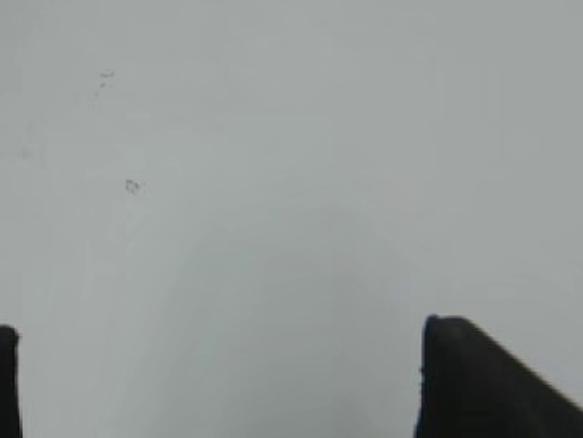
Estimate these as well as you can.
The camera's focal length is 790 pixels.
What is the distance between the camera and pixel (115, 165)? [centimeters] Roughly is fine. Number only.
41

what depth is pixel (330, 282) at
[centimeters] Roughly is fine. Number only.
39

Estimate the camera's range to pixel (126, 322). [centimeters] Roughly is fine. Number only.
36

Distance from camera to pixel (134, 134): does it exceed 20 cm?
Yes.

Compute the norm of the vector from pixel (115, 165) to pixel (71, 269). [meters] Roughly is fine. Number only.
0.07

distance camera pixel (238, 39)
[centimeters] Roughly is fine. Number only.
48

